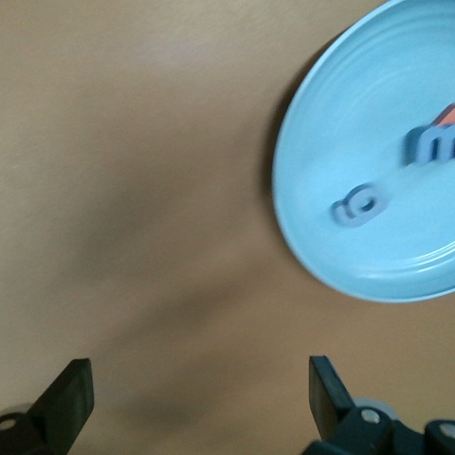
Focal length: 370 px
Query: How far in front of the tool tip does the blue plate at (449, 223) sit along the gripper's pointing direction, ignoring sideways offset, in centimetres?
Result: ~10 cm.
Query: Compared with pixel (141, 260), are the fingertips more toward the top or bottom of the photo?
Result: Bottom.
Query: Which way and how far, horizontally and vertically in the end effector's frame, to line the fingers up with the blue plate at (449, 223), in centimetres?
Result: Right: 17 cm, up: 5 cm.
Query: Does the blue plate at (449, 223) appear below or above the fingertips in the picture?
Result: Above.
